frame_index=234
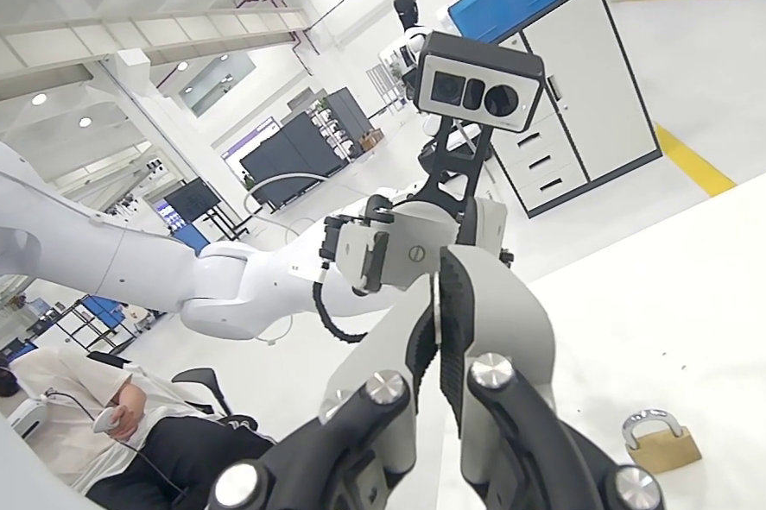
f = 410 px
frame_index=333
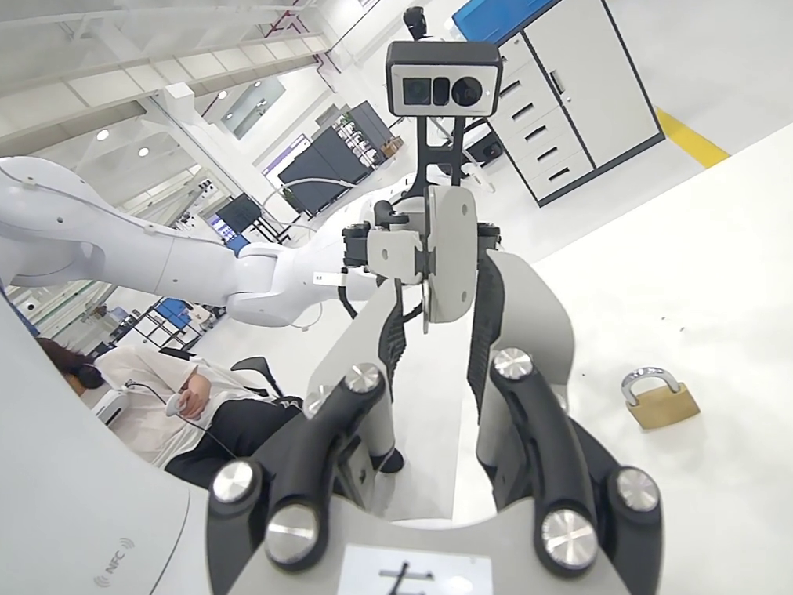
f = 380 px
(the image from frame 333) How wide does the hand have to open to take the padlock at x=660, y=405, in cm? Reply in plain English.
The true width of the padlock at x=660, y=405 is 4.5cm.
